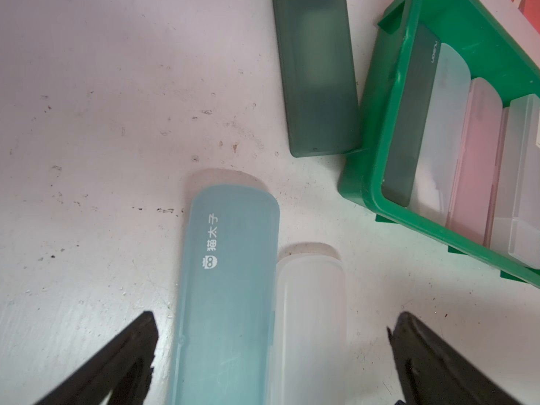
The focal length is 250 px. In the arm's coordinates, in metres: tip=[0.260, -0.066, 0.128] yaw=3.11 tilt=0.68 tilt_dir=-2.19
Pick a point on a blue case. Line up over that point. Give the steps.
Blue case: pixel (230, 251)
Where the gripper would land: (220, 269)
Offset right in the picture ≈ 0.008 m
Offset up in the picture ≈ 0.011 m
Picture right, in the arm's axes = (cos(yaw), sin(yaw)) = (cos(3.11), sin(3.11)) = (-1.000, 0.032)
Picture up, in the arm's axes = (-sin(yaw), cos(yaw)) = (-0.032, -1.000)
Move = offset right · picture right + offset up · picture up = 0.008 · (-1.000, 0.032) + 0.011 · (-0.032, -1.000) = (-0.008, -0.011) m
Target = tip + move = (0.260, -0.066) + (-0.008, -0.011) = (0.252, -0.077) m
Distance to move = √((-0.008)² + (-0.011)²) = 0.014 m
Already lined up (within 0.02 m)? 0.014 < 0.02, so yes
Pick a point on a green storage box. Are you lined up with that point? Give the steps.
Green storage box: pixel (437, 1)
Where the gripper would land: (220, 269)
Offset right in the picture ≈ 0.222 m
Offset up in the picture ≈ 0.251 m
Picture right, in the arm's axes = (cos(yaw), sin(yaw)) = (cos(3.11), sin(3.11)) = (-1.000, 0.032)
Picture up, in the arm's axes = (-sin(yaw), cos(yaw)) = (-0.032, -1.000)
Move = offset right · picture right + offset up · picture up = 0.222 · (-1.000, 0.032) + 0.251 · (-0.032, -1.000) = (-0.230, -0.244) m
Target = tip + move = (0.260, -0.066) + (-0.230, -0.244) = (0.030, -0.310) m
Distance to move = √((-0.230)² + (-0.244)²) = 0.335 m
Lined up (within 0.02 m)? 0.335 ≥ 0.02, so no
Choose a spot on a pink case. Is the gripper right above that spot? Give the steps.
Pink case: pixel (469, 206)
Where the gripper would land: (220, 269)
Offset right in the picture ≈ 0.306 m
Offset up in the picture ≈ 0.045 m
Picture right, in the arm's axes = (cos(yaw), sin(yaw)) = (cos(3.11), sin(3.11)) = (-1.000, 0.032)
Picture up, in the arm's axes = (-sin(yaw), cos(yaw)) = (-0.032, -1.000)
Move = offset right · picture right + offset up · picture up = 0.306 · (-1.000, 0.032) + 0.045 · (-0.032, -1.000) = (-0.307, -0.035) m
Target = tip + move = (0.260, -0.066) + (-0.307, -0.035) = (-0.047, -0.101) m
Distance to move = √((-0.307)² + (-0.035)²) = 0.309 m
Lined up (within 0.02 m)? 0.309 ≥ 0.02, so no
